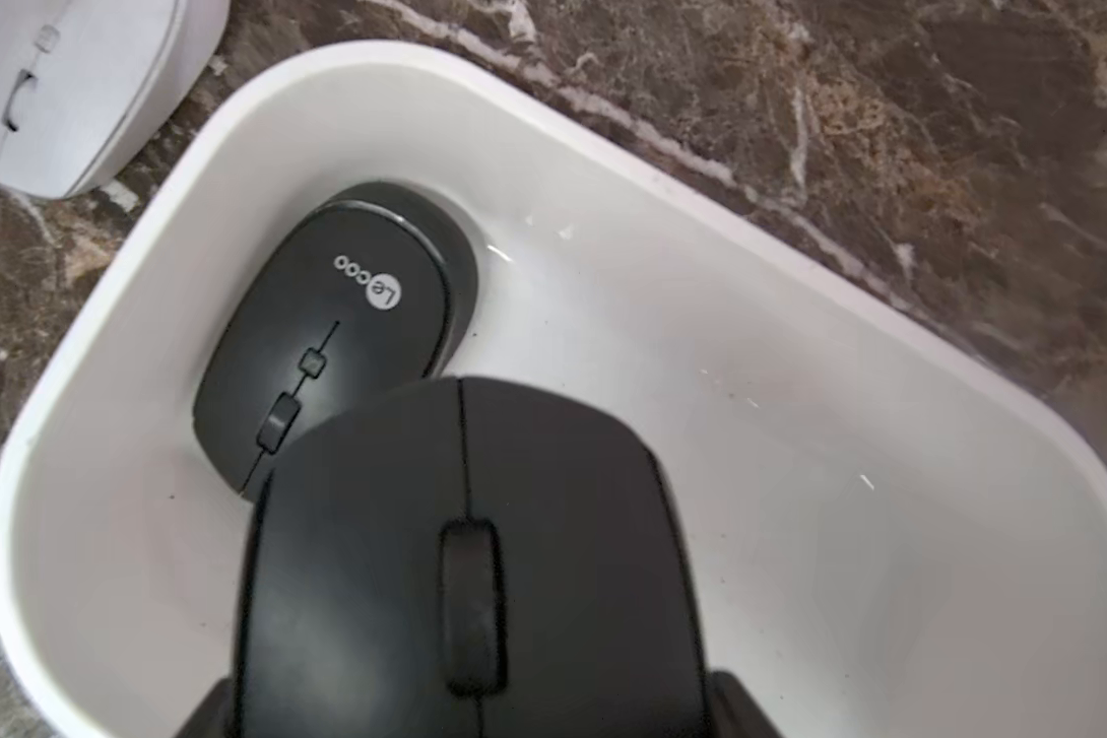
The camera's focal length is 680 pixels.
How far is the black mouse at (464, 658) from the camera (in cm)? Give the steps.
Real size: about 5.2 cm
Edge pixels: (235, 658), (702, 658)
Apparent size = 702 - 235 = 467 px
Depth = focal length * real size / apparent size = 680 * 5.2 / 467 = 7.6 cm
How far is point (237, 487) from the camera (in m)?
0.196
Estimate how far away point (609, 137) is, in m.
0.237
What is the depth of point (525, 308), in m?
0.223
